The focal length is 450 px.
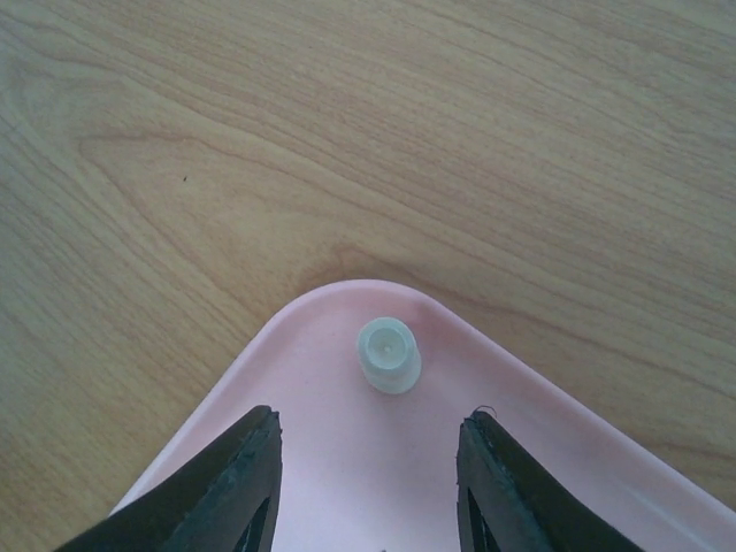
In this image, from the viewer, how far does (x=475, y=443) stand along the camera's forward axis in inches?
3.11

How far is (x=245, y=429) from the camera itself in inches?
2.98

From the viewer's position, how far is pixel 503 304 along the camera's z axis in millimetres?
133

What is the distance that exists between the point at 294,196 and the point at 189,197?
0.125 ft

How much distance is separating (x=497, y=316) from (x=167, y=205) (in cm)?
11.7

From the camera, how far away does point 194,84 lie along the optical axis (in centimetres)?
17.2

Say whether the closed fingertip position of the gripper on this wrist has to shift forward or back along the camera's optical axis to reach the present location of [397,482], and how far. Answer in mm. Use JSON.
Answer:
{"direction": "forward", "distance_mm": 24}

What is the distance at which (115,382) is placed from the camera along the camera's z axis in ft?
0.459

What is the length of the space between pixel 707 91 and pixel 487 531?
153 mm

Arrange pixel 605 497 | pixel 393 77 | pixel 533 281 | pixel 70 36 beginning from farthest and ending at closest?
pixel 70 36 → pixel 393 77 → pixel 533 281 → pixel 605 497

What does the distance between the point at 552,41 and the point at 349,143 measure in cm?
8.1

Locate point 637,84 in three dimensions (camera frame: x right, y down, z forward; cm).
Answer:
(9.0, -6.4, 14.9)

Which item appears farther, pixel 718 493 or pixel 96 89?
pixel 96 89

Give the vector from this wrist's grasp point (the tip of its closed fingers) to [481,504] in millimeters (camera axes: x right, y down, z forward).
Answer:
(19, 6, -17)

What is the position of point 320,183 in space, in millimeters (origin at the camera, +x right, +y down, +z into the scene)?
(-16, -31, 152)

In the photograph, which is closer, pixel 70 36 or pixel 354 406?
pixel 354 406

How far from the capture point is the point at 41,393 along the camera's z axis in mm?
142

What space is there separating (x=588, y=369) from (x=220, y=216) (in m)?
0.124

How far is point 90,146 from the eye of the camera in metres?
0.169

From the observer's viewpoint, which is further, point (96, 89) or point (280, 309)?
point (96, 89)

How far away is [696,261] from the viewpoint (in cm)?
13.0

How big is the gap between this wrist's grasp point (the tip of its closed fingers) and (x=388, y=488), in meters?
0.034

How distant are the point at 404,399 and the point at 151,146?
0.128 m

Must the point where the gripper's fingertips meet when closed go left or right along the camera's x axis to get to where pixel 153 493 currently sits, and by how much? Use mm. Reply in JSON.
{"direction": "left", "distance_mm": 28}

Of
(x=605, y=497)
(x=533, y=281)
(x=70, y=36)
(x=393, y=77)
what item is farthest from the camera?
(x=70, y=36)

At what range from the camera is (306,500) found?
12.1 cm

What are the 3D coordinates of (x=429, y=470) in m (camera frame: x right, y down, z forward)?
(0.016, 0.052, 0.120)
